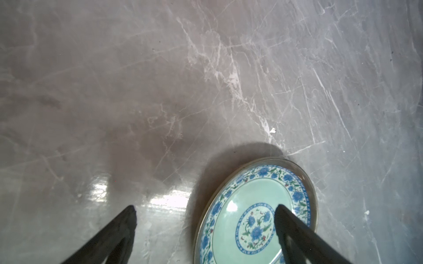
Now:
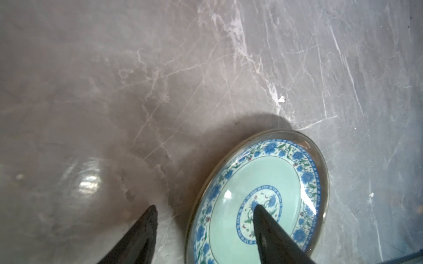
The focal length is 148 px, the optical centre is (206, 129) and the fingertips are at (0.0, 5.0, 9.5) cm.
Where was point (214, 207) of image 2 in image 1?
[217, 221]
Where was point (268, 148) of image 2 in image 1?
[261, 171]
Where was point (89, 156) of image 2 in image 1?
[124, 180]
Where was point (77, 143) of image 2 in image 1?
[117, 171]
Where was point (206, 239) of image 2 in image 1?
[210, 247]
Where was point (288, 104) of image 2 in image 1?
[279, 134]
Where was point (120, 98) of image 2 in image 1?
[147, 137]
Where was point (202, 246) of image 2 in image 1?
[206, 253]
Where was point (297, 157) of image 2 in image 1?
[287, 179]
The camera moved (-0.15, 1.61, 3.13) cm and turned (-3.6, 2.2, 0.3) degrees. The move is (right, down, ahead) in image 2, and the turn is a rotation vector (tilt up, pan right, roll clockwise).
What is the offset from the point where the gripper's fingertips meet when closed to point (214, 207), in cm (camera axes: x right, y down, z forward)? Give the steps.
Match in image 1: (217, 221)
Lens distortion: small
Corrected for the turn = (217, 221) rotated by (3.6, -2.2, -0.3) degrees = (211, 208)
Disparity in x = 211 - 214 = -3 px, too small to triangulate
Estimated depth ≈ 11.6 cm
Right of the camera ≈ 0.6 cm
Down from the camera ≈ 5.7 cm
From the fingertips = (right, down, depth) - fingertips = (0.6, 5.7, 11.6) - (0.0, 5.0, 9.5) = (0.6, 0.7, 2.1) cm
Between the fingers? no
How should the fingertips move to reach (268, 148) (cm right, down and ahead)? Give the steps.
Match in image 1: (261, 171)
Lens distortion: small
Corrected for the turn = (261, 171) rotated by (3.6, -2.2, -0.3) degrees = (254, 160)
Disparity in x = 254 - 268 = -14 px
Pixels from centre = 254 - 206 = 48 px
Depth = (focal length · move right - pixels from centre · move ahead) / disparity = (148 · (-0.15) - 48 · 3.13) / (-14) = (-22.2 - 150.24) / (-14) = -172.44 / (-14) = 12.3 cm
Right of the camera = (x - centre x) · depth / focal length = (268 - 206) · 12.3 / 148 = 5.2 cm
Down from the camera = (y - centre y) · depth / focal length = (148 - 129) · 12.3 / 148 = 1.6 cm
From the fingertips = (right, down, depth) - fingertips = (5.2, 1.6, 12.3) - (0.0, 5.0, 9.5) = (5.2, -3.4, 2.8) cm
Between the fingers? no
